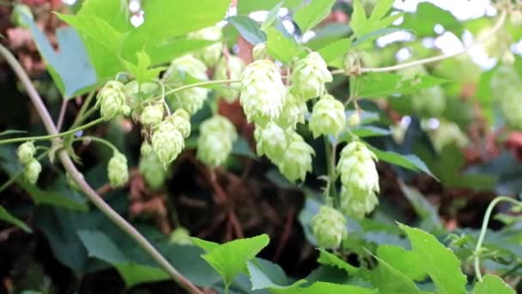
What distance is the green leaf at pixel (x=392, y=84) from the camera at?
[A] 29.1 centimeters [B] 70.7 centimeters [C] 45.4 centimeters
[B] 70.7 centimeters
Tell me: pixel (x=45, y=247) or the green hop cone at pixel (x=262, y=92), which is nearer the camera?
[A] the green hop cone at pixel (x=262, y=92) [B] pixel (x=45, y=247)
[A] the green hop cone at pixel (x=262, y=92)
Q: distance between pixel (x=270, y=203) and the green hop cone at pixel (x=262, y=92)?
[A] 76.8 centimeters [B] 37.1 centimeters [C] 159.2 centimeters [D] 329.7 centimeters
[B] 37.1 centimeters
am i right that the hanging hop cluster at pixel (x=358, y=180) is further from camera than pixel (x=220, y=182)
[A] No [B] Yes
[A] No
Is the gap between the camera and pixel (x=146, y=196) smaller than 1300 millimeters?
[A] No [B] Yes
[B] Yes
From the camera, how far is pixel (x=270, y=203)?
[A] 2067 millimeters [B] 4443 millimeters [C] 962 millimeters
[C] 962 millimeters
